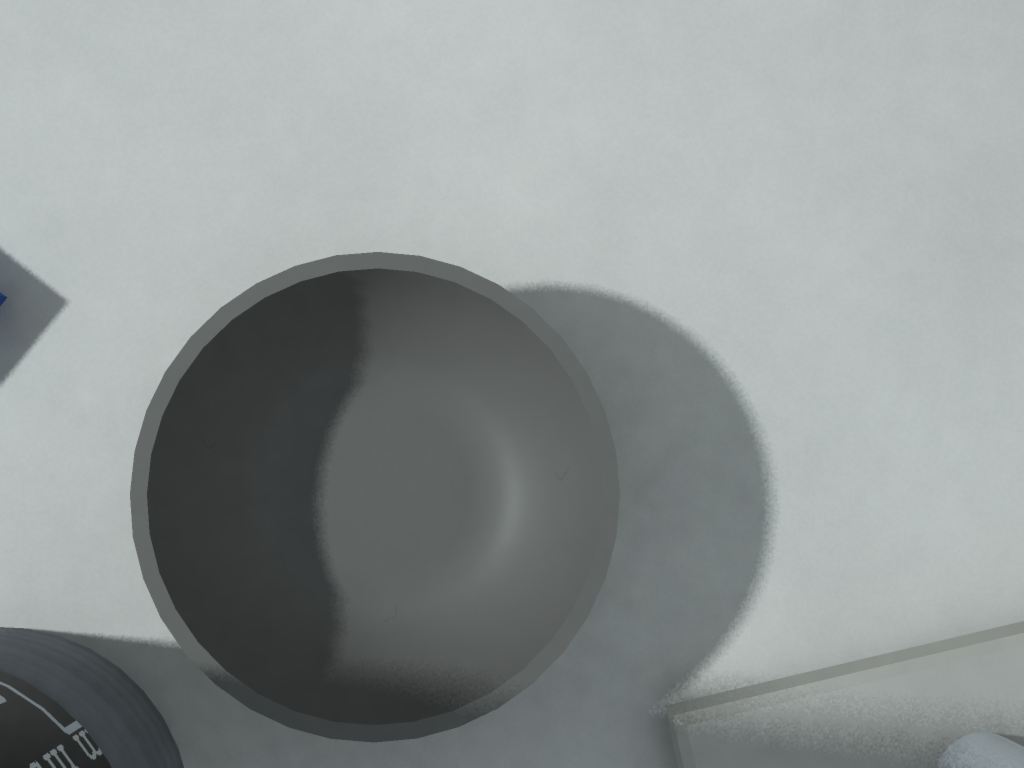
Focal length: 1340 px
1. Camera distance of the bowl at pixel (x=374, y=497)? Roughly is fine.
About 26 centimetres.
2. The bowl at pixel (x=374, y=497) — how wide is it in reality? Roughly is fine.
About 9 centimetres.
